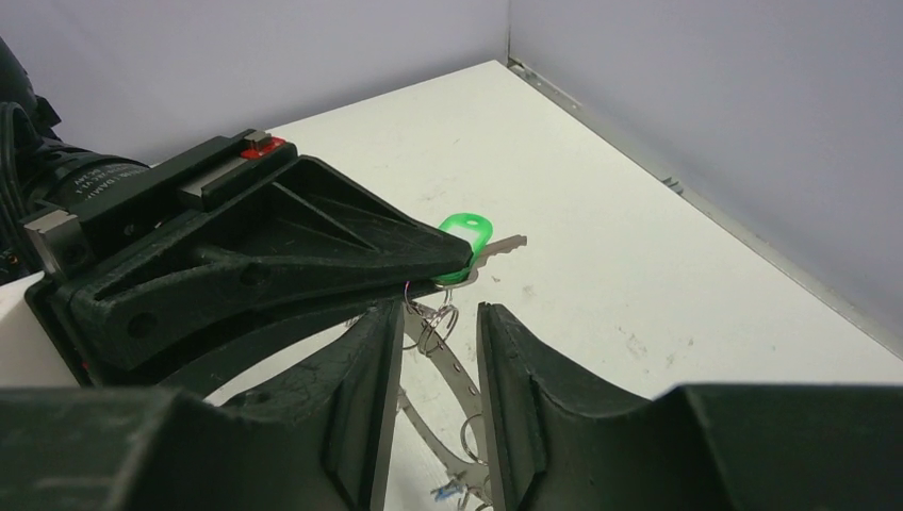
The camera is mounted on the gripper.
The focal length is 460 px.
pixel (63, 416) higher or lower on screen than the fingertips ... lower
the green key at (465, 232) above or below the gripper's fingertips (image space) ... above
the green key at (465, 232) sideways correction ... 1.1 centimetres right
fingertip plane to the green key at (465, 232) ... 5.0 centimetres
